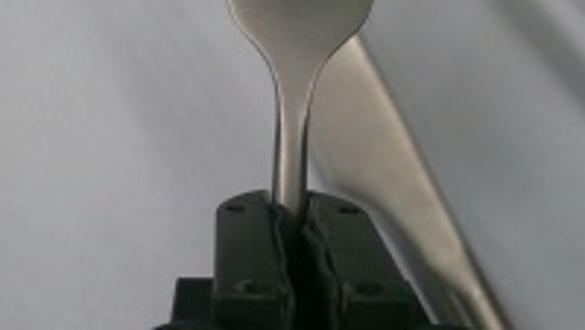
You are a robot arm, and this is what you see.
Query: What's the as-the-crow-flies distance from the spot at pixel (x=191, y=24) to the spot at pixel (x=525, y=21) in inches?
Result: Looks like 3.1 inches.
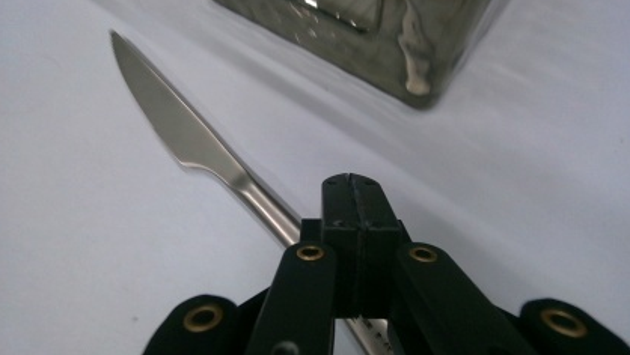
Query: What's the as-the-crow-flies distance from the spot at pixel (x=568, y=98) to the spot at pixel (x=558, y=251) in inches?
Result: Looks like 3.0 inches.
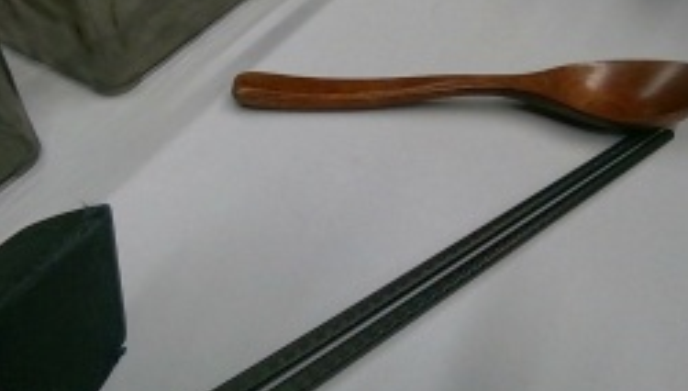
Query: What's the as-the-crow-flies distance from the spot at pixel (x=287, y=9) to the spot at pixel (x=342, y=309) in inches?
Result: Looks like 6.2 inches.
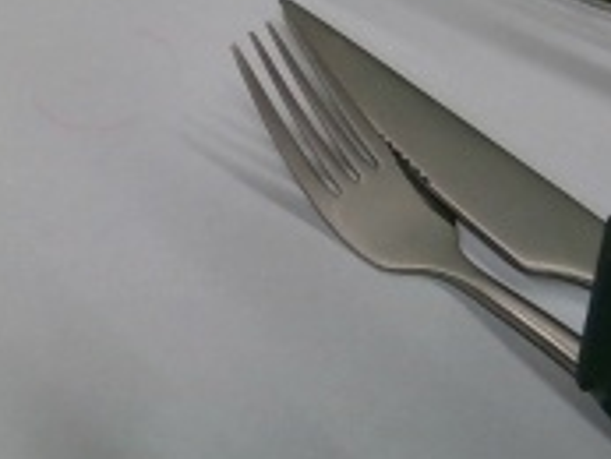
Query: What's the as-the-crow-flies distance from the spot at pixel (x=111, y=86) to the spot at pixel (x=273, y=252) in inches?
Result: Looks like 2.6 inches.
